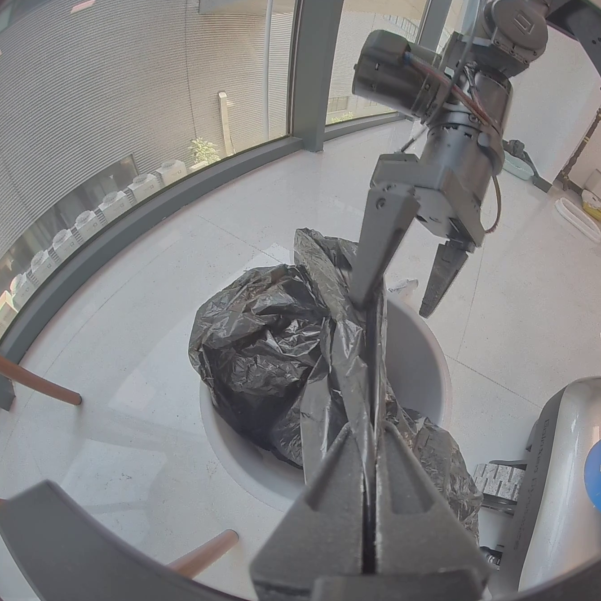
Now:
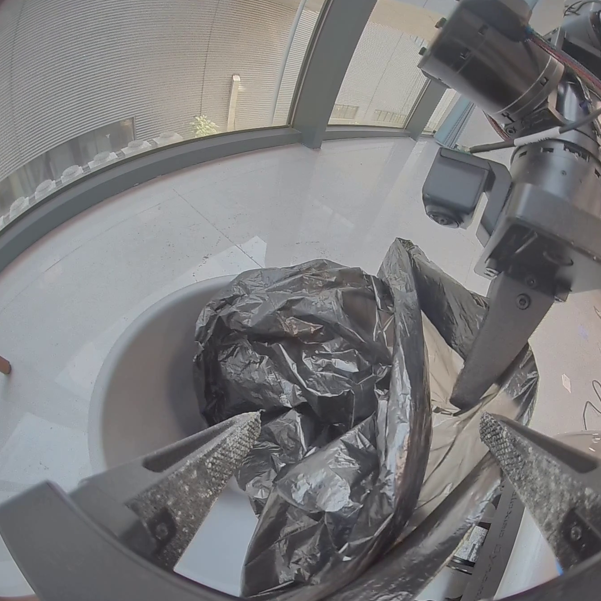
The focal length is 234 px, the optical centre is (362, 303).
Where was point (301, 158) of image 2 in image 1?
[306, 163]
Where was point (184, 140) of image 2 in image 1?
[192, 170]
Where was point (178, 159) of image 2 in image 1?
[195, 188]
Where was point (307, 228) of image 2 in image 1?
[327, 228]
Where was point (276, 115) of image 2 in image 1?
[271, 124]
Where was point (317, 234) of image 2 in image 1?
[338, 232]
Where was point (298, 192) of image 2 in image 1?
[312, 196]
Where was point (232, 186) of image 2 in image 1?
[251, 203]
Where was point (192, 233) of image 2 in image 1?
[227, 252]
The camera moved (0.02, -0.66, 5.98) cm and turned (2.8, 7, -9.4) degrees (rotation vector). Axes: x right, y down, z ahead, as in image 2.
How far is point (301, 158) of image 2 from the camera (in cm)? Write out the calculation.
Match in image 1: (306, 163)
Lens distortion: too large to triangulate
Depth by eye ≈ 83.5 cm
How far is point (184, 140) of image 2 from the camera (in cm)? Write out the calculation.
Match in image 1: (192, 170)
Lens distortion: too large to triangulate
Depth by eye ≈ 56.2 cm
